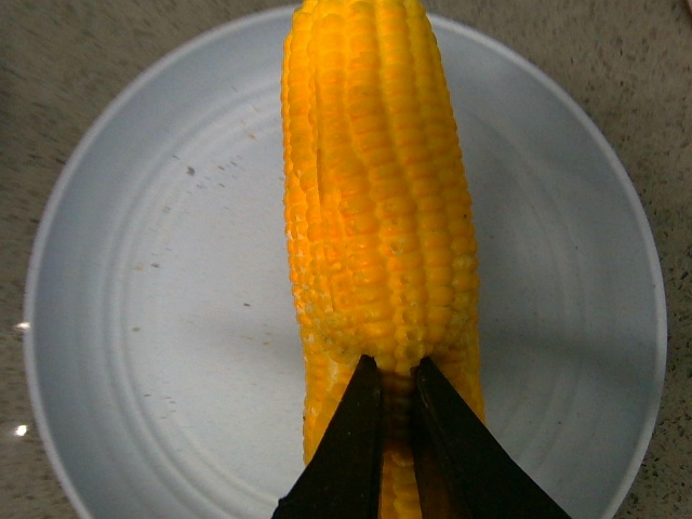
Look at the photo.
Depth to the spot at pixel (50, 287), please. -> 6.5 inches
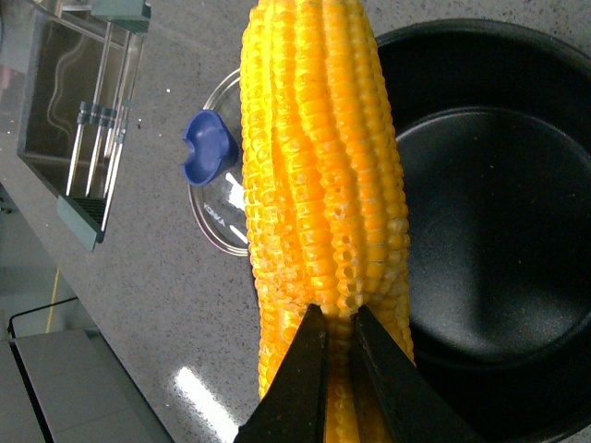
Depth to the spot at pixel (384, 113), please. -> 4.1 inches
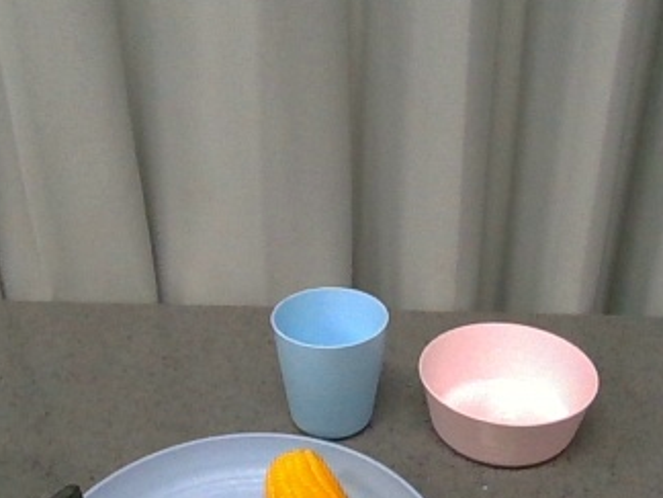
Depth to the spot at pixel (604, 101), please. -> 25.0 inches
